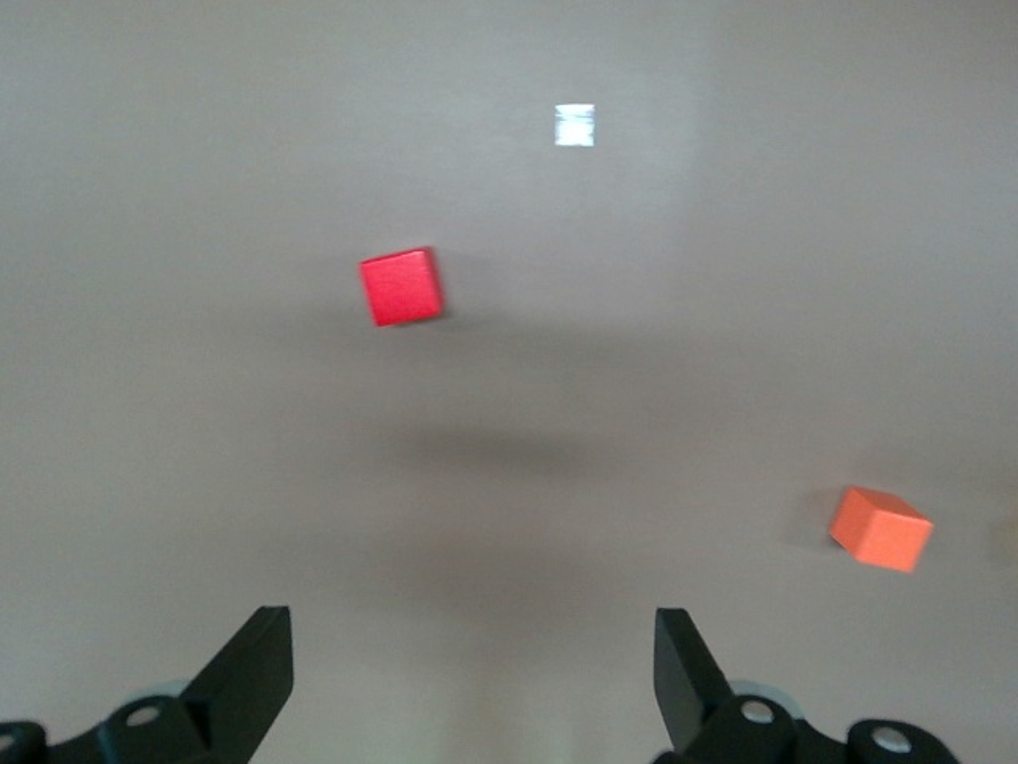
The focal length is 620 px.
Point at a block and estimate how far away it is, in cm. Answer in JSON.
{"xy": [882, 532], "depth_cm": 50.7}
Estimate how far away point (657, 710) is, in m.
0.613
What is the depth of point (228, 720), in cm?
11.8
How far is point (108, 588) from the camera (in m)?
0.574
